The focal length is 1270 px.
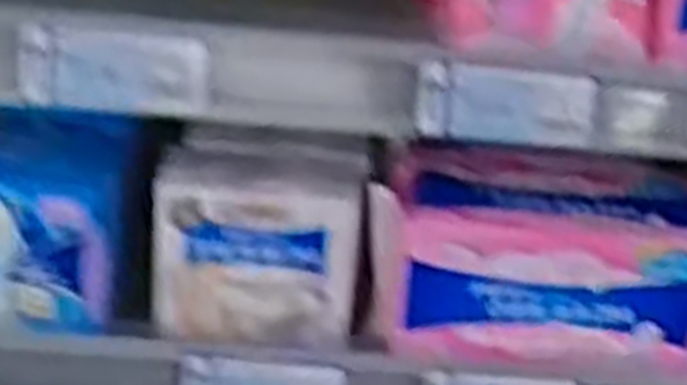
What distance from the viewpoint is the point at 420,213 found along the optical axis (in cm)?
73.4

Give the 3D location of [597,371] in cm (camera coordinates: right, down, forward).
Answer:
(15.5, 10.9, 76.2)

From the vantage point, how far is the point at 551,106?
675 mm

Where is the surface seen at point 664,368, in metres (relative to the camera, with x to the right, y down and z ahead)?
(0.196, 0.107, 0.760)

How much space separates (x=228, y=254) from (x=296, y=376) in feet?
0.27

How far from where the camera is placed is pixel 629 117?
26.49 inches

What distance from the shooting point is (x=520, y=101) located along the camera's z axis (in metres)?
0.68

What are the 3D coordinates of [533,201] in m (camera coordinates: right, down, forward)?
(0.113, 0.005, 0.753)

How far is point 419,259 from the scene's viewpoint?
0.74 m

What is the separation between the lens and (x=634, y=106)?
2.205ft

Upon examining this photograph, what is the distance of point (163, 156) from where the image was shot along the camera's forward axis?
78.6cm

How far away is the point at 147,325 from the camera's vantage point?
2.585 ft

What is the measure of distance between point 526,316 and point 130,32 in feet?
0.93

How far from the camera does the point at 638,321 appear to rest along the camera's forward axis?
75.0 centimetres

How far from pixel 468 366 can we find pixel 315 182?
14.5cm
